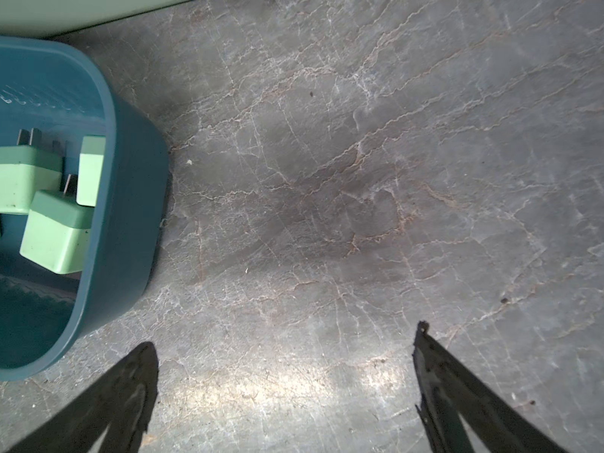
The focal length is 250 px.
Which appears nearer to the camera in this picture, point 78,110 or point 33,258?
point 33,258

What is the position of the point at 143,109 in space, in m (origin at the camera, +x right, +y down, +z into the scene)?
(-0.124, -0.085, 0.187)

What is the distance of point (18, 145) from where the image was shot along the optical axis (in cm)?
17.7

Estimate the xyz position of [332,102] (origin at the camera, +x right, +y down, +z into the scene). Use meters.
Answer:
(0.020, -0.078, 0.173)

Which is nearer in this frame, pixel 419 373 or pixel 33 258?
pixel 419 373

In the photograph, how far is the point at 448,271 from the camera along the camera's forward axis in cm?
16.4

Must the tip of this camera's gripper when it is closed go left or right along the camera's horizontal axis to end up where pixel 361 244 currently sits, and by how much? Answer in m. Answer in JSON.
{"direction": "right", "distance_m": 0.045}

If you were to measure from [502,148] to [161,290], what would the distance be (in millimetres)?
242

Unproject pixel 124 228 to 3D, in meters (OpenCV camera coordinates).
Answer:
(-0.102, 0.001, 0.137)

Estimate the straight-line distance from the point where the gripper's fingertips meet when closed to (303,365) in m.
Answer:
0.08

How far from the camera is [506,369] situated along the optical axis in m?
0.16

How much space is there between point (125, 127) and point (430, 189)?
0.594 feet

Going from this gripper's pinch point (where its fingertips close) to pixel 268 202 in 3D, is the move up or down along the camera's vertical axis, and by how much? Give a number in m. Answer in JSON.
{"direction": "up", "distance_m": 0.065}

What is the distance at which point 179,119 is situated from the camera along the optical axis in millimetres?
184

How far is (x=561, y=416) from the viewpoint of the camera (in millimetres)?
156

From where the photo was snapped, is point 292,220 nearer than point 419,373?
No

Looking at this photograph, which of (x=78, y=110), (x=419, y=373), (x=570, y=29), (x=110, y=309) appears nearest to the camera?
(x=419, y=373)

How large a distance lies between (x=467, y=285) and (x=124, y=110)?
0.22 metres

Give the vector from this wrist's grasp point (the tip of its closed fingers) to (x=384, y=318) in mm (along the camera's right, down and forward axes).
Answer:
(58, 5, 70)

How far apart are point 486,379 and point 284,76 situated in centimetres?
21.9

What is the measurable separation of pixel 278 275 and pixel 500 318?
135mm

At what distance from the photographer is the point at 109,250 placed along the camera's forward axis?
0.13 meters

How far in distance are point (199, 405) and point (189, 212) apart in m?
0.13

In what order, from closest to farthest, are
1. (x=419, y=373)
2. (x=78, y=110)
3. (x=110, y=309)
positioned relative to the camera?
(x=419, y=373) < (x=110, y=309) < (x=78, y=110)

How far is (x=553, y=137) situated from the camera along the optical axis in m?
0.16

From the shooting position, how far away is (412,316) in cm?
16.5

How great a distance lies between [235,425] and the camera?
17.2 centimetres
